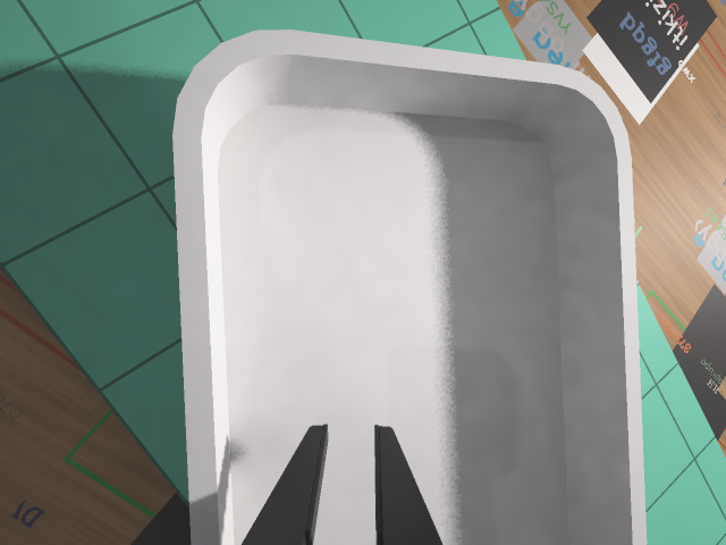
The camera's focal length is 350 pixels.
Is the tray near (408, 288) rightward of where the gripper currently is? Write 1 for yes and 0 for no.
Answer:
1
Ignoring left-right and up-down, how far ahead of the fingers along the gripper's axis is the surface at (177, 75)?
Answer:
4.4 cm
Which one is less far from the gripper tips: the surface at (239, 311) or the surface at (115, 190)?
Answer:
The surface at (239, 311)
